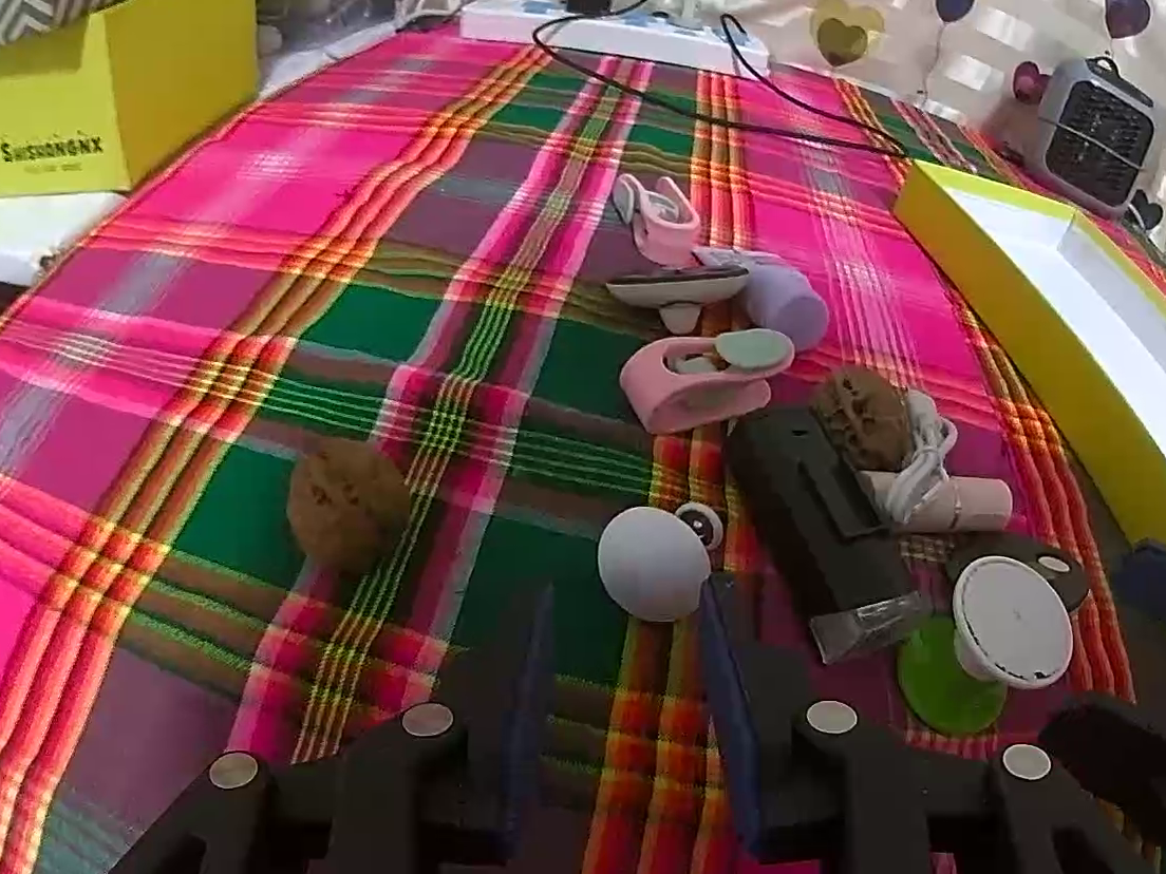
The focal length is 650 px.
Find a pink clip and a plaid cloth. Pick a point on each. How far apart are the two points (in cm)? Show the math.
Pink clip: at (685, 380), depth ≈ 17.1 cm
Plaid cloth: at (116, 509), depth ≈ 13.4 cm
Gap across the image ≈ 15.5 cm
Depth gap = 17.1 − 13.4 = 3.7 cm
Straight-line distance = √(gap across the image² + depth gap²) = √(15.5² + 3.7²) = 15.9 cm
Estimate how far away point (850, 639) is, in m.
0.131
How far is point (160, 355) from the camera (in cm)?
17.1
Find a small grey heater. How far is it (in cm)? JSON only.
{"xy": [1096, 127], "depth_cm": 41.5}
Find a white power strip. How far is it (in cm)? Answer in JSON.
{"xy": [492, 18], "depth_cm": 44.1}
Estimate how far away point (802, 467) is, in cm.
15.5
